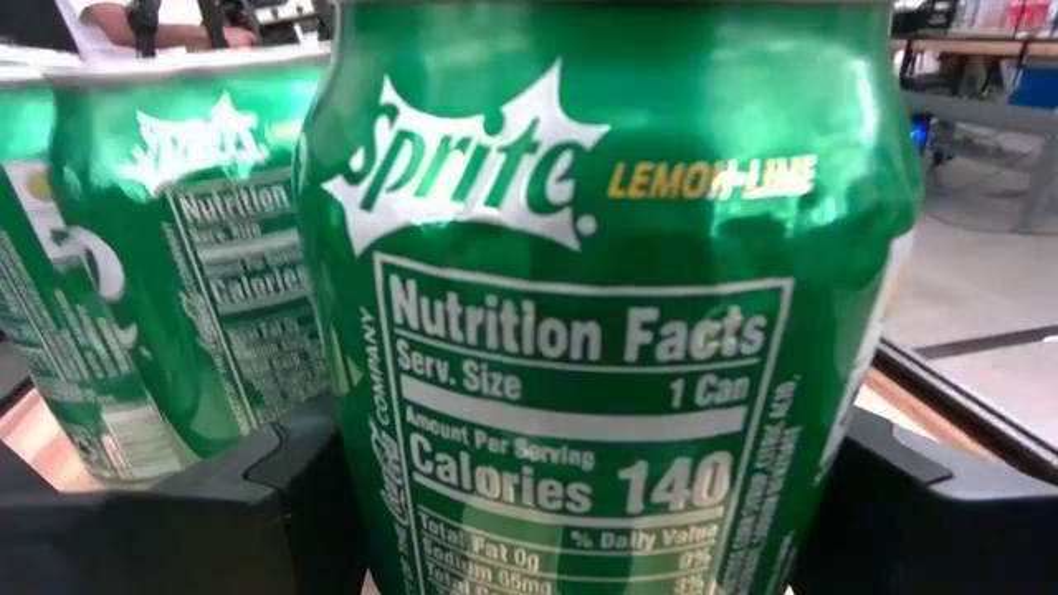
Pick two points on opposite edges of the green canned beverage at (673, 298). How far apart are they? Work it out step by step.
True span ≈ 5.7 cm
Edges: (316, 298), (883, 298)
Apparent span = 883 - 316 = 567 px
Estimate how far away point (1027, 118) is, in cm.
246.1
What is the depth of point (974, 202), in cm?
281.5
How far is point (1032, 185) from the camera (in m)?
2.53
